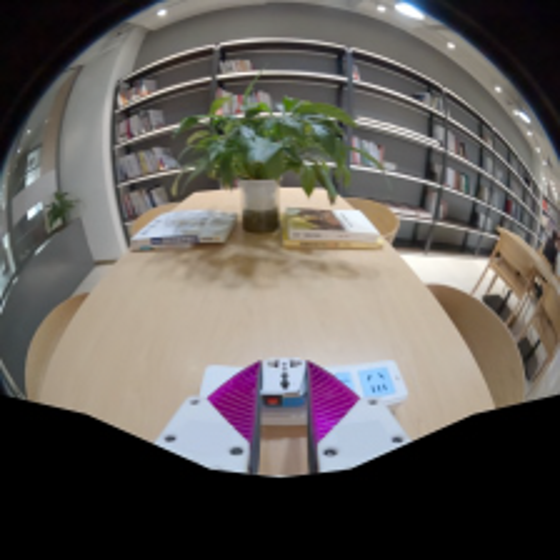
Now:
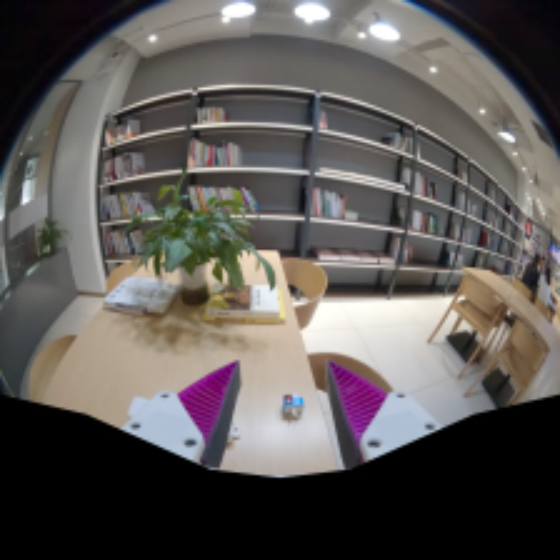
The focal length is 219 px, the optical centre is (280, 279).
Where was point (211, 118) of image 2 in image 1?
[237, 69]
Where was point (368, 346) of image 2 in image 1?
hidden
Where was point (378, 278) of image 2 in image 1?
[414, 233]
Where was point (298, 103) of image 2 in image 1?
[328, 58]
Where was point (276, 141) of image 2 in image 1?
[308, 90]
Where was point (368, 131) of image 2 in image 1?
[399, 87]
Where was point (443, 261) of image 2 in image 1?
[473, 222]
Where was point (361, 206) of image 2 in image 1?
[397, 158]
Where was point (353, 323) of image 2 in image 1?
hidden
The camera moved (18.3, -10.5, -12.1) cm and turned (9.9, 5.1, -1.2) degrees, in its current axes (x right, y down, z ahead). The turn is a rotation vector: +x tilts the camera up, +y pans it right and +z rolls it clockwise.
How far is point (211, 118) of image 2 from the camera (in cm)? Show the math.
Same point in image 1: (237, 69)
Lens distortion: too large to triangulate
Depth by eye ≈ 148.2 cm
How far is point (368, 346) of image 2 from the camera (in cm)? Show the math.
Same point in image 1: hidden, so can't triangulate
Depth by eye ≈ 159.9 cm
